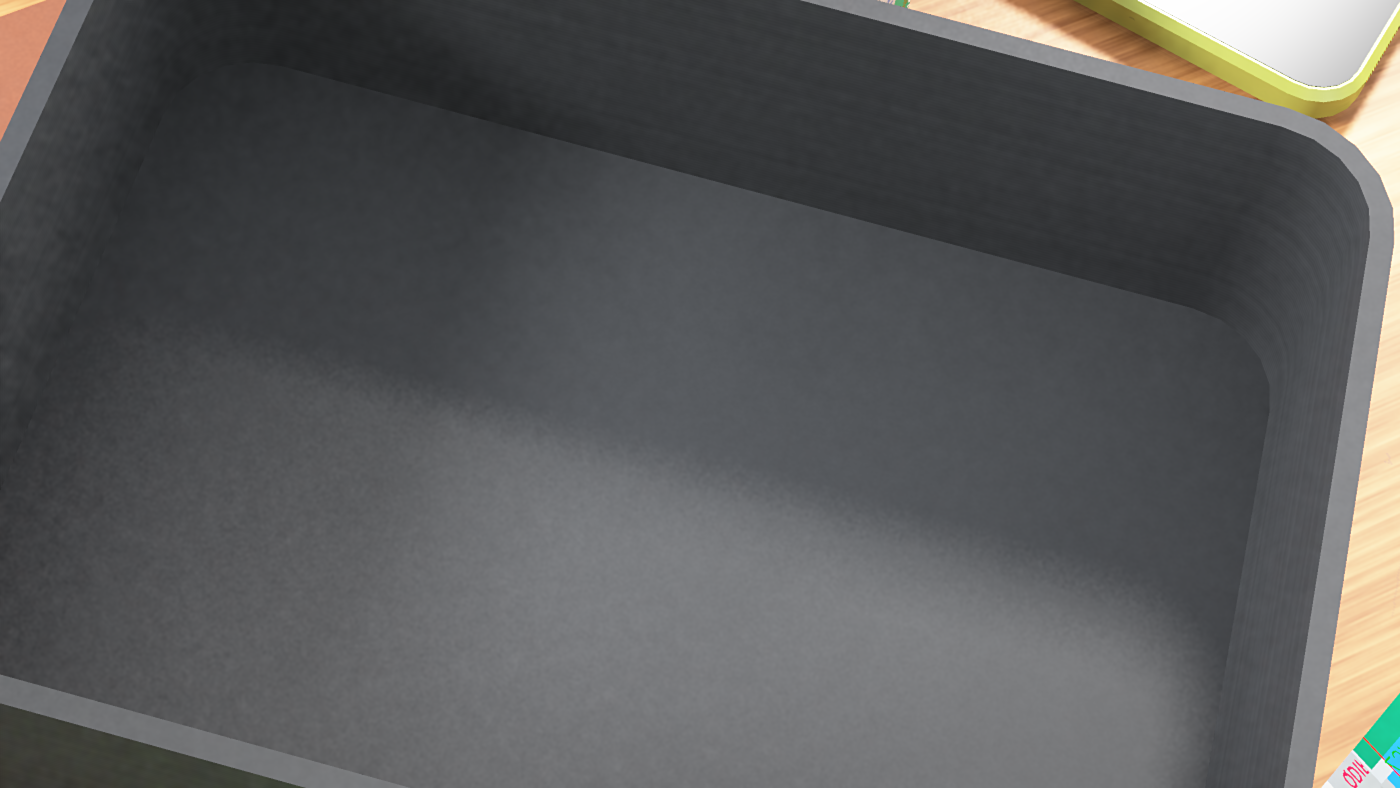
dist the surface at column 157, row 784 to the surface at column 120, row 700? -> Straight line: 4.9 cm.
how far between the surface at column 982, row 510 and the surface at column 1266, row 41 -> My estimate is 10.7 cm.
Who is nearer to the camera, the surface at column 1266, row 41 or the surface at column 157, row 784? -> The nearer one is the surface at column 157, row 784.
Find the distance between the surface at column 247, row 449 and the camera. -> The surface at column 247, row 449 sits about 42.6 cm away.
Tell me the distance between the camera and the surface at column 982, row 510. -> Approximately 43.3 cm.
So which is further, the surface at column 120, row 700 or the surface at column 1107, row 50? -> That would be the surface at column 1107, row 50.
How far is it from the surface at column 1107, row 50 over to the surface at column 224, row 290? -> Straight line: 16.2 cm.
